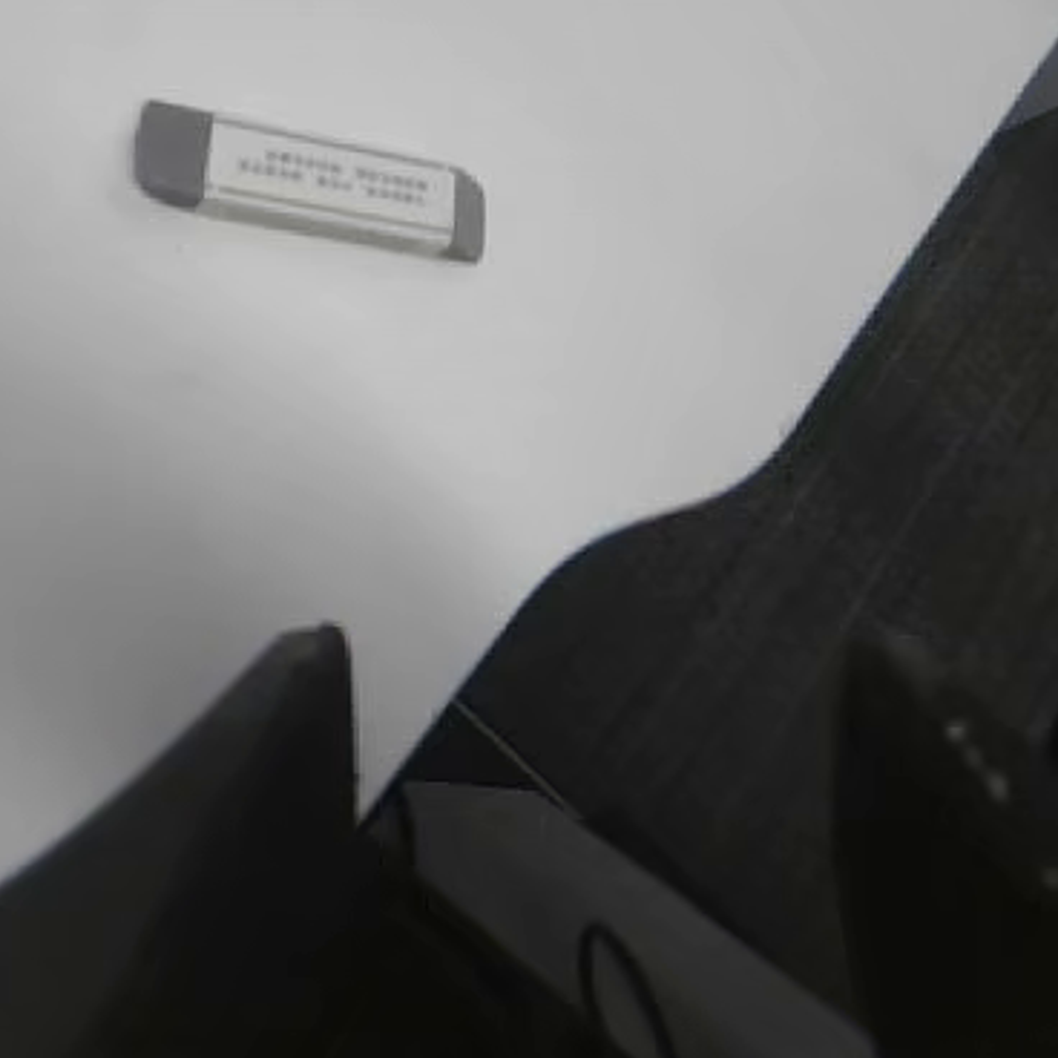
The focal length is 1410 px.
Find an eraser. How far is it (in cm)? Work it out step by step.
Pixel: (311, 182)
Endpoints: (134, 146), (485, 226)
Size in the image = sqrt((485 - 134)^2 + (226 - 146)^2) = 360 px
Physical size ≈ 6.4 cm
Distance = focal length * physical size / size in the image = 1410 * 6.4 / 360 = 25.1 cm
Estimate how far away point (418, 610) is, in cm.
24.7
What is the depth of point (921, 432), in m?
1.22
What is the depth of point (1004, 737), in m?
0.10
